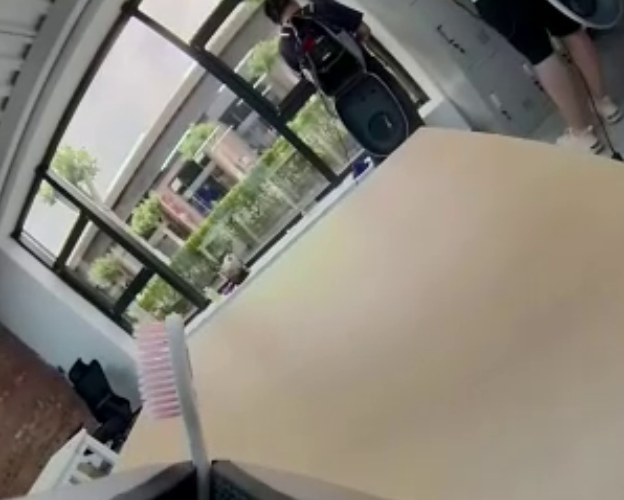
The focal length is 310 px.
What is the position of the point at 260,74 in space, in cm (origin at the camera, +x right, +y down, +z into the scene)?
(-30.5, -126.9, 220.2)

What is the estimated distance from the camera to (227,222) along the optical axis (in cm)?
260.0

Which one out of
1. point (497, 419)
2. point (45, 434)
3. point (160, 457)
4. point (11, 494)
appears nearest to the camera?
point (497, 419)

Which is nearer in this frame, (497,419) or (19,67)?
(497,419)

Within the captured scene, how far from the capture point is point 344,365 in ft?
1.046

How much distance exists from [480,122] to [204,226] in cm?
212.0

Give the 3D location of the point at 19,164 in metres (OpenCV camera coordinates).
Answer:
(-2.297, -0.848, 1.908)

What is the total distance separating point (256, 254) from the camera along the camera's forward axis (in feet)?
8.846

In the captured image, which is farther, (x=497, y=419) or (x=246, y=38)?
(x=246, y=38)

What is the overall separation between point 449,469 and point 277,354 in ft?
0.984

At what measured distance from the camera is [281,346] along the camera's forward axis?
444 mm

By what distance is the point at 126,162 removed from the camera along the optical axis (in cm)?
234.7

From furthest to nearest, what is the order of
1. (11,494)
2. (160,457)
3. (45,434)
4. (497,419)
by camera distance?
(45,434) → (11,494) → (160,457) → (497,419)

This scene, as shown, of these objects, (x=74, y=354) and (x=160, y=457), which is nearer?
(x=160, y=457)

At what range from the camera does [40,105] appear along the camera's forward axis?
1.783m

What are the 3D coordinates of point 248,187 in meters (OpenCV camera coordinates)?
(-0.487, -0.507, 2.510)

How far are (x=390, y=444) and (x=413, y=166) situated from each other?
489 mm

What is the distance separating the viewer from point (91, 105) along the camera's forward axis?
2.130 m

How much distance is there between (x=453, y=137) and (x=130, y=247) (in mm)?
2672

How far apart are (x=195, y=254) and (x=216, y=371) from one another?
2.302 metres

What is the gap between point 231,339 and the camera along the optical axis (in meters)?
0.611

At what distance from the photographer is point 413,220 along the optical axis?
44.9 cm

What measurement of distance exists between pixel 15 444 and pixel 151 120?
3.393 metres
